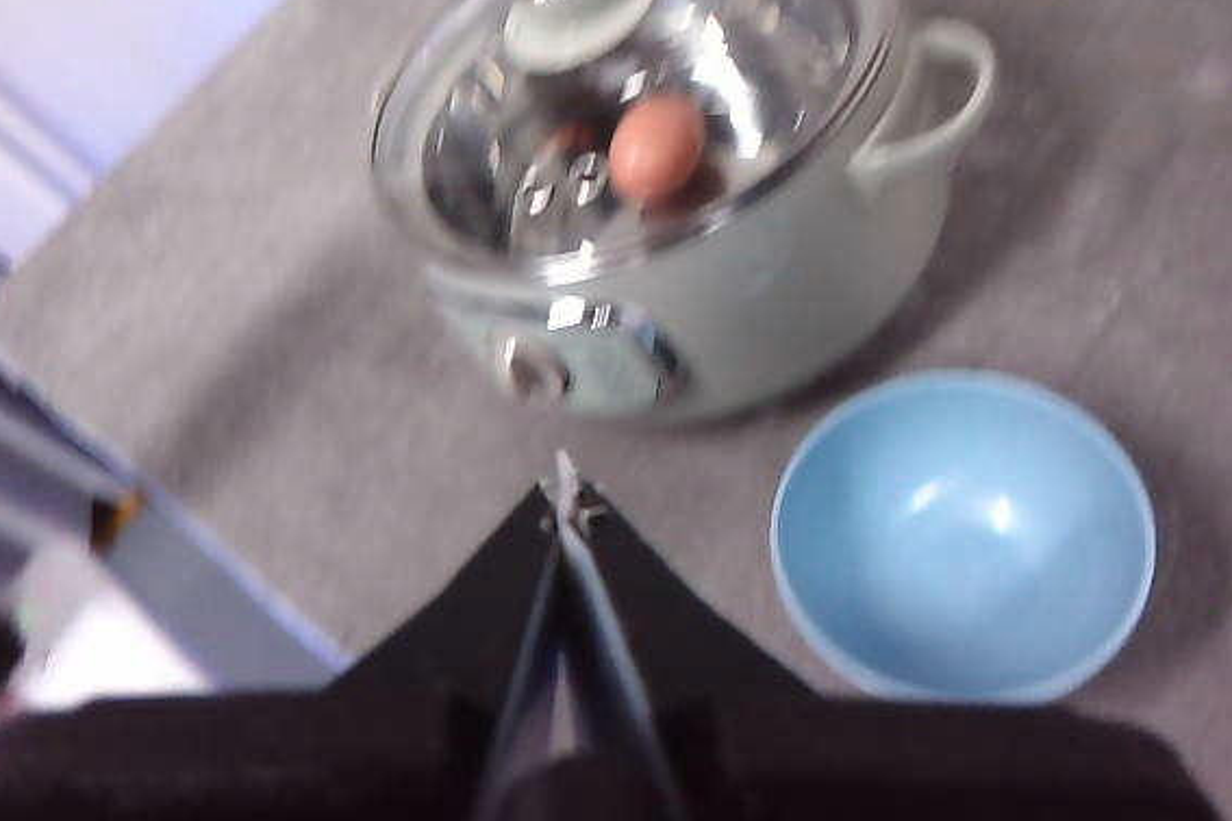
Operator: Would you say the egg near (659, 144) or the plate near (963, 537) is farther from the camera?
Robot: egg
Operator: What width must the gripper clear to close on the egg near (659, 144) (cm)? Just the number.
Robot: 4.4
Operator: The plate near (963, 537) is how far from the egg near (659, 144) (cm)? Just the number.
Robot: 21.2
